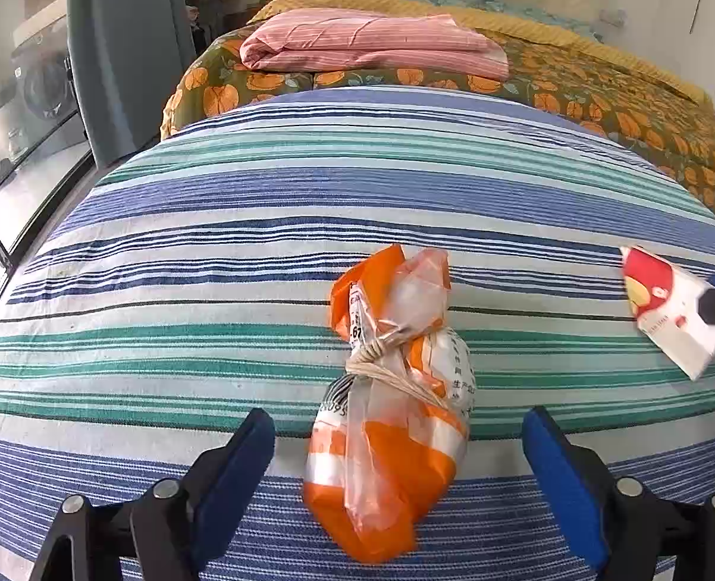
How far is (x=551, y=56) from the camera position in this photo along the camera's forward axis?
659mm

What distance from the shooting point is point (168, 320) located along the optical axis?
153 mm

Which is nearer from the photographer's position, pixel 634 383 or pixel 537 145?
pixel 634 383

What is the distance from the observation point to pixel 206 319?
0.504 feet

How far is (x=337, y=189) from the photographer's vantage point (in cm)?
22.0

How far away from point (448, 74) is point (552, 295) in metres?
0.36

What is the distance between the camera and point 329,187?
222 mm

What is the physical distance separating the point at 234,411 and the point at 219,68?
0.44 m

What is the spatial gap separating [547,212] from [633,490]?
200mm

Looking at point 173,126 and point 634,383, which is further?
point 173,126

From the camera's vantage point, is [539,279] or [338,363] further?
[539,279]

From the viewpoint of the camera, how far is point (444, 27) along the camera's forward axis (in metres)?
0.40

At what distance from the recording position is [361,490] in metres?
0.08

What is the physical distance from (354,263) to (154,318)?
0.10 meters

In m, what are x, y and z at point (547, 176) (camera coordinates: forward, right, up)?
(0.252, 0.147, 0.094)

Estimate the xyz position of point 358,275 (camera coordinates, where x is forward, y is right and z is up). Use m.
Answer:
(0.135, 0.001, 0.006)

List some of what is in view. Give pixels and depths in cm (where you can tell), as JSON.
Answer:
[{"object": "floral quilt", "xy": [667, 113]}, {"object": "striped bedspread", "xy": [221, 232], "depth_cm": 19.3}, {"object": "orange plastic bag", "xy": [391, 411], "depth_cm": 9.3}]

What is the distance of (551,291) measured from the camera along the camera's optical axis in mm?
167
